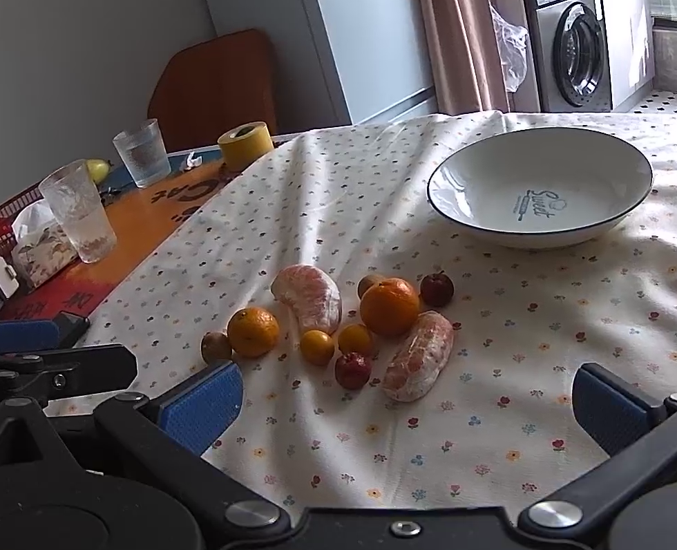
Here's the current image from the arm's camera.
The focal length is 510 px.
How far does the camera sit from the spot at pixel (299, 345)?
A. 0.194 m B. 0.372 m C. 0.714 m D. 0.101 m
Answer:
B
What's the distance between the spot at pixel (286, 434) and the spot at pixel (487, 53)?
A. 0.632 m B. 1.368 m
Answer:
B
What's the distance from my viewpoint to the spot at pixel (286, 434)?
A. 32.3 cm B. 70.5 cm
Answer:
A
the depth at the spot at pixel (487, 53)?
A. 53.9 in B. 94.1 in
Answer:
A
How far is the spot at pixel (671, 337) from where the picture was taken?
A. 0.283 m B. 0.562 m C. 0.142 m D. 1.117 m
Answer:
A
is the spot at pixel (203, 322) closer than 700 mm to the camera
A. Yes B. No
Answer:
A
